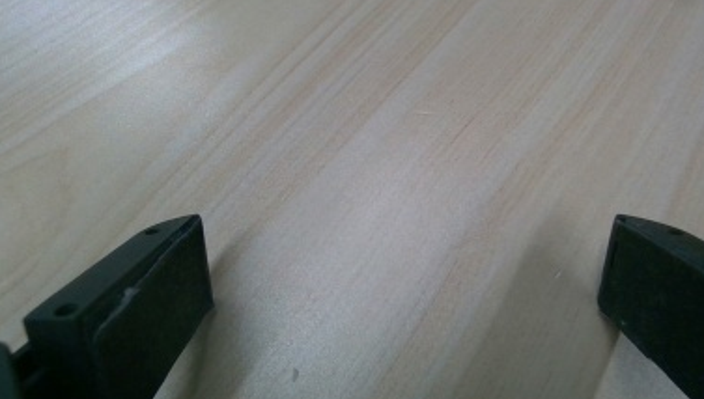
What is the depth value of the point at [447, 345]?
0.093 meters
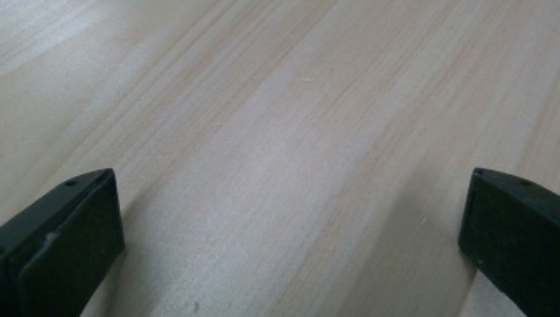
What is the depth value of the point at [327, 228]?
0.102 meters
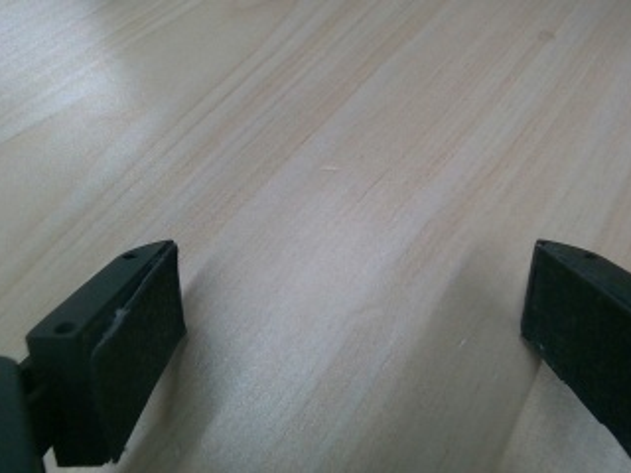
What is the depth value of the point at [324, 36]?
0.153 meters
